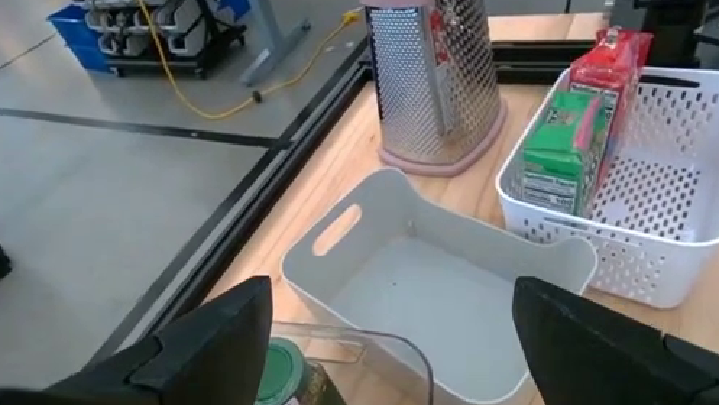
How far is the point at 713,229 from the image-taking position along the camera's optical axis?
334mm

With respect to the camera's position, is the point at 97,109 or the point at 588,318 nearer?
the point at 588,318

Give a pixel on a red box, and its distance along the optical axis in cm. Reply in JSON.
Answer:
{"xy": [606, 74], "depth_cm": 35.1}

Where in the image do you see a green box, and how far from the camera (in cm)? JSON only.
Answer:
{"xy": [563, 154], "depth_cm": 30.8}

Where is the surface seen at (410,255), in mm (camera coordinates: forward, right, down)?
(433, 47, 49)

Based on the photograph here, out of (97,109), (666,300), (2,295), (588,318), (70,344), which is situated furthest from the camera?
(97,109)

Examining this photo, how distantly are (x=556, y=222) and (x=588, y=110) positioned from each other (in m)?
0.082

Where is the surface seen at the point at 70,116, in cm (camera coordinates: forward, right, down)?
(305.7, -190.5, -56.6)

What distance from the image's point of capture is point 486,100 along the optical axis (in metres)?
0.511

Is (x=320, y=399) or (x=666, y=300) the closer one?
(x=320, y=399)

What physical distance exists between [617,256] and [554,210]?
0.169 feet

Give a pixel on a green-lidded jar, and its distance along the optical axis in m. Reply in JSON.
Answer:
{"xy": [274, 385], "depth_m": 0.252}

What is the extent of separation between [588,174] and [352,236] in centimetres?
19.3

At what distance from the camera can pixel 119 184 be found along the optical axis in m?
2.318

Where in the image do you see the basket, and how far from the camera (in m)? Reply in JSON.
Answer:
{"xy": [698, 245], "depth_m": 0.287}

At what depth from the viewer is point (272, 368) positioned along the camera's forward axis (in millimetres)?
259

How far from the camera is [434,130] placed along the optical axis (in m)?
0.484

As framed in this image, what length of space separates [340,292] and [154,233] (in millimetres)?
1769

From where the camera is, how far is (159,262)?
5.996 feet

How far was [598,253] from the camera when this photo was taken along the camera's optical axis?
0.324 meters

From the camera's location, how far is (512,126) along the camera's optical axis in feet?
1.767
